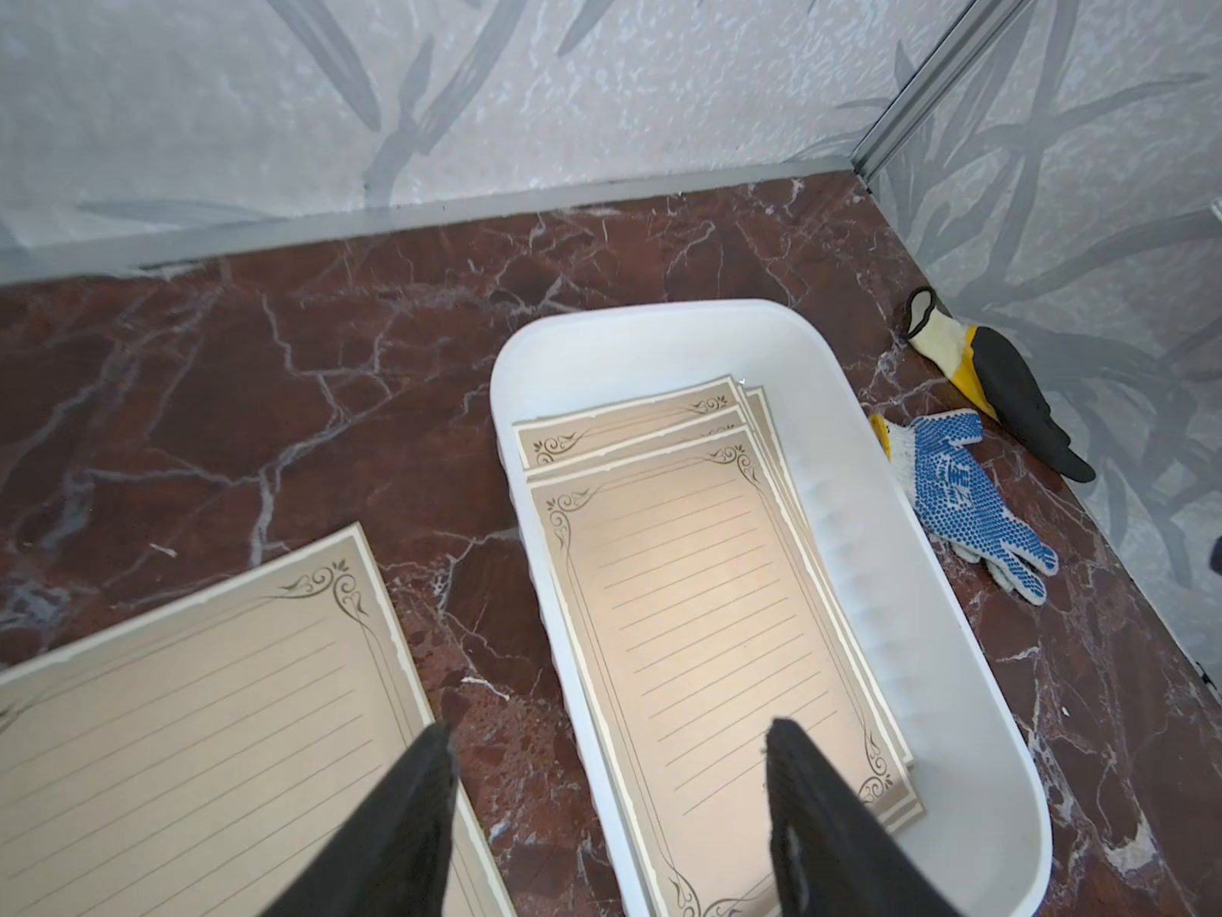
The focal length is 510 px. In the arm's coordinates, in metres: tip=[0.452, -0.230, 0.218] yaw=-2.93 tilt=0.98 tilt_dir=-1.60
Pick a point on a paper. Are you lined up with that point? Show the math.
Paper: at (143, 775)
Where the gripper would land if lowered vertically: (476, 739)
Offset right in the picture ≈ -0.136 m
Offset up in the picture ≈ -0.013 m
Picture right, in the arm's axes = (cos(yaw), sin(yaw)) = (cos(-2.93), sin(-2.93)) = (-0.978, -0.210)
Picture up, in the arm's axes = (-sin(yaw), cos(yaw)) = (0.210, -0.978)
Move = offset right · picture right + offset up · picture up = -0.136 · (-0.978, -0.210) + (-0.013) · (0.210, -0.978) = (0.130, 0.041) m
Goal = tip + move = (0.452, -0.230) + (0.130, 0.041) = (0.582, -0.189) m
Distance to move = √(0.130² + 0.041²) = 0.136 m
Lined up (within 0.02 m)? 0.136 ≥ 0.02, so no
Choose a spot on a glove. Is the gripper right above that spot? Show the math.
Glove: at (958, 504)
Where the gripper would land if lowered vertically: (476, 739)
Offset right in the picture ≈ 0.379 m
Offset up in the picture ≈ 0.164 m
Picture right, in the arm's axes = (cos(yaw), sin(yaw)) = (cos(-2.93), sin(-2.93)) = (-0.978, -0.210)
Picture up, in the arm's axes = (-sin(yaw), cos(yaw)) = (0.210, -0.978)
Move = offset right · picture right + offset up · picture up = 0.379 · (-0.978, -0.210) + 0.164 · (0.210, -0.978) = (-0.336, -0.240) m
Goal = tip + move = (0.452, -0.230) + (-0.336, -0.240) = (0.116, -0.470) m
Distance to move = √((-0.336)² + (-0.240)²) = 0.413 m
Lined up (within 0.02 m)? 0.413 ≥ 0.02, so no
